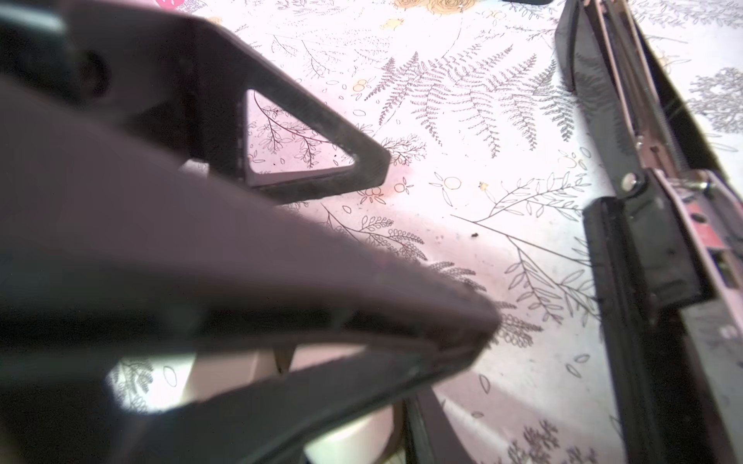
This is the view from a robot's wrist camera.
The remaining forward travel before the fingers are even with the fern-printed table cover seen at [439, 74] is 0.15 m.
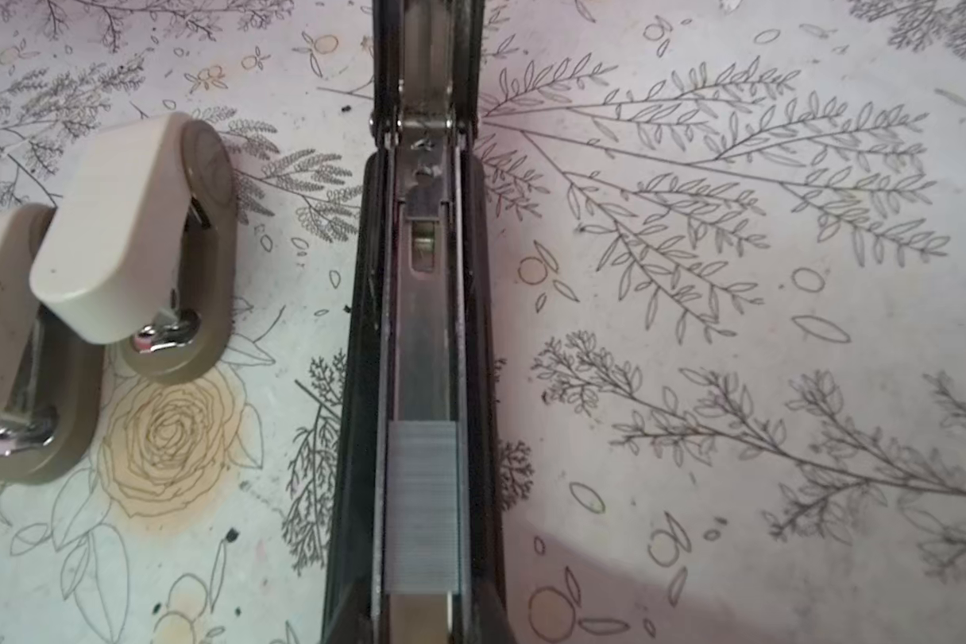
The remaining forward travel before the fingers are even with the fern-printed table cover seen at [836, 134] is 0.08 m.
